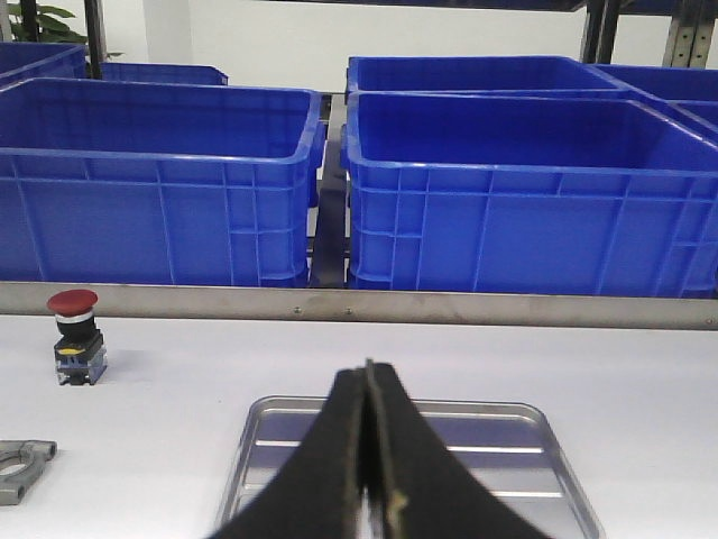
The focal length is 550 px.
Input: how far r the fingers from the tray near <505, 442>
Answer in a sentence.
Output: The straight-line distance between the gripper tips and the tray near <505, 442> is 0.343 m.
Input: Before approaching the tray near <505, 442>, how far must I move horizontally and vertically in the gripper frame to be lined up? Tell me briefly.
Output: Move 0.109 m to the right and 0.210 m down.
